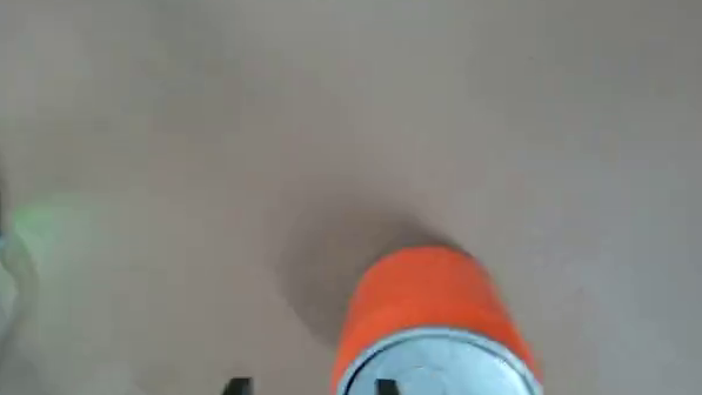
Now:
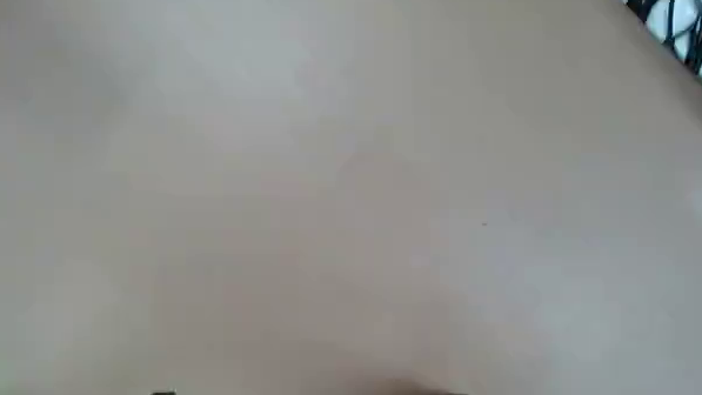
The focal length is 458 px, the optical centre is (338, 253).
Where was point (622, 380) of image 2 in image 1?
[662, 307]
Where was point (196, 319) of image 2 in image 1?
[172, 50]
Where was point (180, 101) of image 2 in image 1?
out of view
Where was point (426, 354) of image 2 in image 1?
[431, 187]
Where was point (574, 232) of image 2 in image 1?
[686, 84]
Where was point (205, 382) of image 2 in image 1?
[161, 136]
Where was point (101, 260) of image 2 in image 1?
out of view
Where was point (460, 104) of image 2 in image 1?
out of view
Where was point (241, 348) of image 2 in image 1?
[214, 106]
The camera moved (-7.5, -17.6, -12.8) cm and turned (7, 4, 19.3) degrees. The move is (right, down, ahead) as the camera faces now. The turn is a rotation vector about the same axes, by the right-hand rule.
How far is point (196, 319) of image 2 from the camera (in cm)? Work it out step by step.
Match in image 1: (172, 50)
Lens distortion: small
With the camera's turn undone = (172, 50) rotated by (-7, -4, -19.3) degrees = (93, 177)
Shift in y = 177 - 319 = -142 px
Pixels from centre = 177 - 253 = -76 px
Depth = (focal length * move down - pixels from centre * move ahead) / shift = (458 * (-17.6) - (-76) * (-12.8)) / (-142) = (-8060.8 - 972.8) / (-142) = -9033.6 / (-142) = 63.6 cm
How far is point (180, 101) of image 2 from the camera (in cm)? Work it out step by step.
Match in image 1: out of view, so can't triangulate
Estimated depth ≈ 57.9 cm
